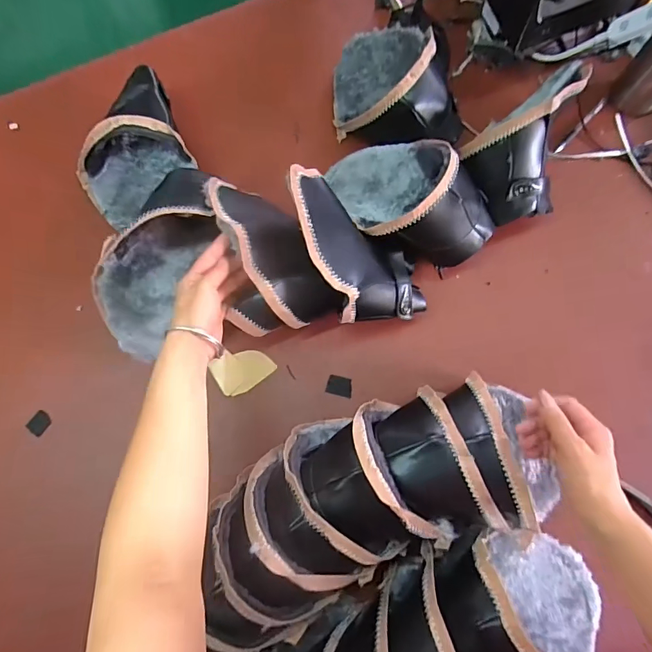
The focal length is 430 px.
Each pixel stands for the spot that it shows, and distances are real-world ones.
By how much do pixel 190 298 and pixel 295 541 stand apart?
30.1 cm

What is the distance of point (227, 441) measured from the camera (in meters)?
0.693

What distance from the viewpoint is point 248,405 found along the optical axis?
0.718 meters

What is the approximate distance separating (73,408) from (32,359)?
161 mm

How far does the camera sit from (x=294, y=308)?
1.922ft

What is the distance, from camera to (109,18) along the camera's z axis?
79.19 inches

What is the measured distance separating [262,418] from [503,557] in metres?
0.409

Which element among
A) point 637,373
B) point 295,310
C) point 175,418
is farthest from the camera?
point 637,373

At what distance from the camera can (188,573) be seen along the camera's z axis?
1.238ft

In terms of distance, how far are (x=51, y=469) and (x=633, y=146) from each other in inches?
56.74

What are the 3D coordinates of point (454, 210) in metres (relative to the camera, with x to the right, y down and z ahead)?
(0.174, -0.155, 0.585)

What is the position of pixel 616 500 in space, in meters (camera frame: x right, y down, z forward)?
(0.269, 0.161, 0.402)

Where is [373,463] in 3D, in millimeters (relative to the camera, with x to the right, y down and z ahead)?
(53, 153, 483)

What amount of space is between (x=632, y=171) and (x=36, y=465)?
143.6 centimetres

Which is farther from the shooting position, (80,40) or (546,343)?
(80,40)

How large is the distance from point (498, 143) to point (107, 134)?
22.89 inches

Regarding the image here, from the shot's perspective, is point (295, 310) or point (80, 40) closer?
point (295, 310)

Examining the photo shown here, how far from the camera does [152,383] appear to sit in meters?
0.453

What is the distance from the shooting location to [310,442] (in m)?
0.584

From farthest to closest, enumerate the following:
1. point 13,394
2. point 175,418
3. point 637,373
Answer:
point 13,394
point 637,373
point 175,418

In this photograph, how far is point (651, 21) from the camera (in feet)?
1.964

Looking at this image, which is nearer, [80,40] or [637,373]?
[637,373]

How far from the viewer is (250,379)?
671 mm
